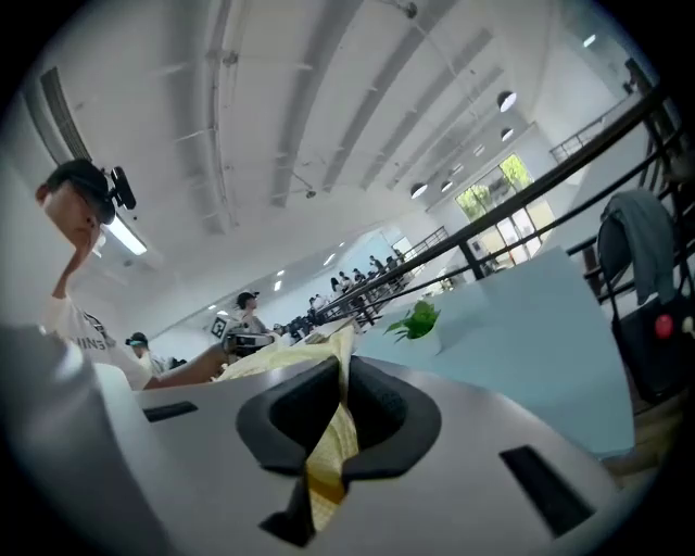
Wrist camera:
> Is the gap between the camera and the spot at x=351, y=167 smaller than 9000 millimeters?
Yes
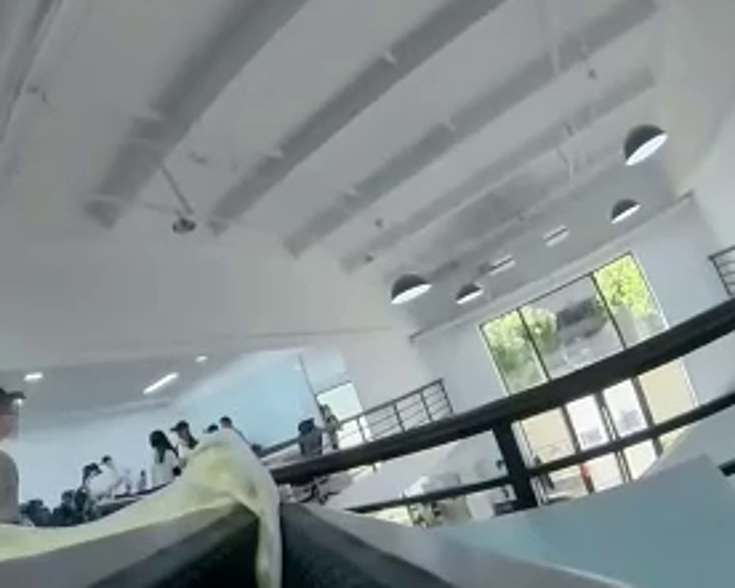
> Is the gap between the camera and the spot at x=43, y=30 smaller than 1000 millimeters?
No
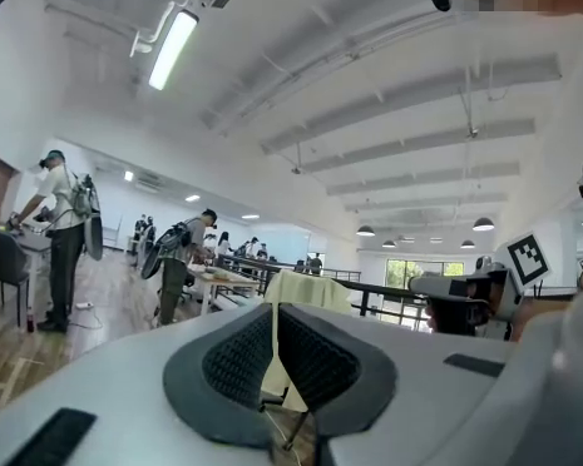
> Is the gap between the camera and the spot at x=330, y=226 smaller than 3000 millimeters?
No
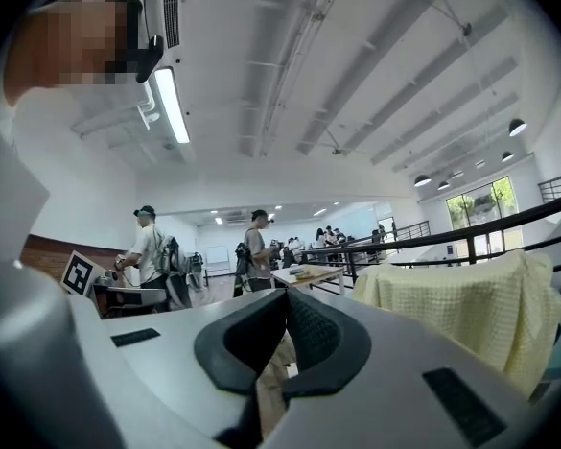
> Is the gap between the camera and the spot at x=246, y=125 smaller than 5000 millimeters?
Yes
